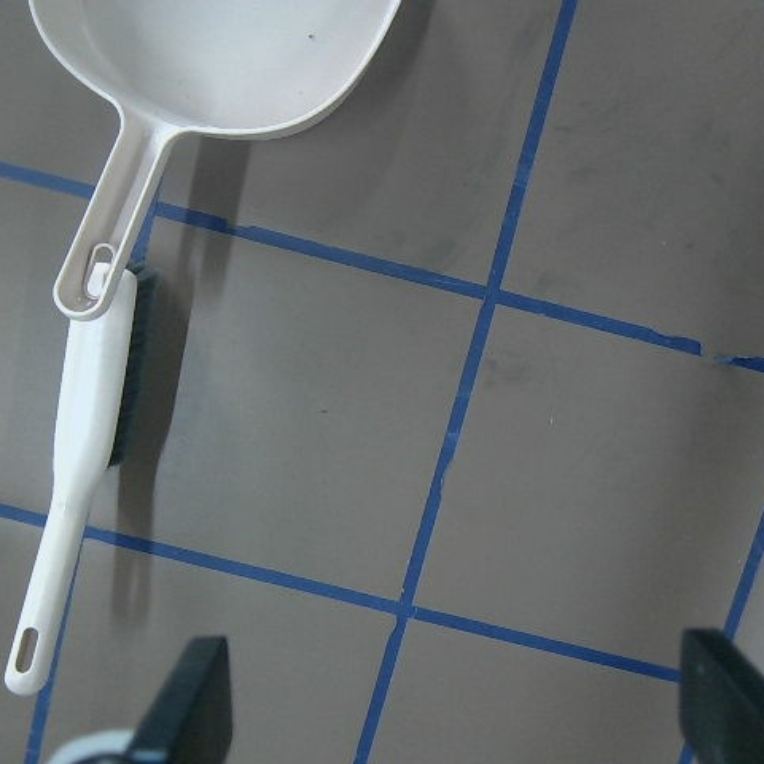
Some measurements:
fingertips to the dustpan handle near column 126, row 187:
left 0.173 m, up 0.142 m and forward 0.296 m
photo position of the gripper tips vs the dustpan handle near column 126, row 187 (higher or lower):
lower
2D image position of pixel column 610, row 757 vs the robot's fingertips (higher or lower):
lower
